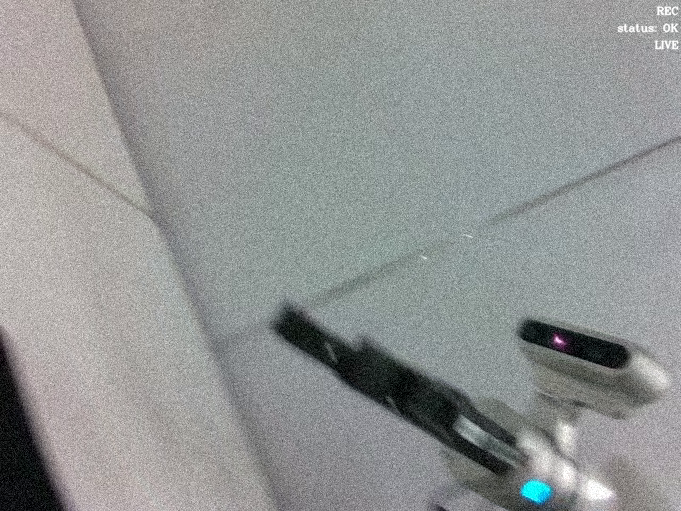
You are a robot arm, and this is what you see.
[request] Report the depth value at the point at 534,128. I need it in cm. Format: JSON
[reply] {"answer_cm": 74}
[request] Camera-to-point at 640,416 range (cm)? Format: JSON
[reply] {"answer_cm": 69}
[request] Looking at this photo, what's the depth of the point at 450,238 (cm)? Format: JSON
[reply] {"answer_cm": 74}
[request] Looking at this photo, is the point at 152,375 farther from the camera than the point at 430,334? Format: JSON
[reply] {"answer": false}
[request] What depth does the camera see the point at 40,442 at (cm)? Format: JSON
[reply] {"answer_cm": 34}
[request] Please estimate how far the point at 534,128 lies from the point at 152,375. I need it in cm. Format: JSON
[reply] {"answer_cm": 50}
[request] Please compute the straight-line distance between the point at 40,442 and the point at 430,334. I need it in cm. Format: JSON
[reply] {"answer_cm": 47}
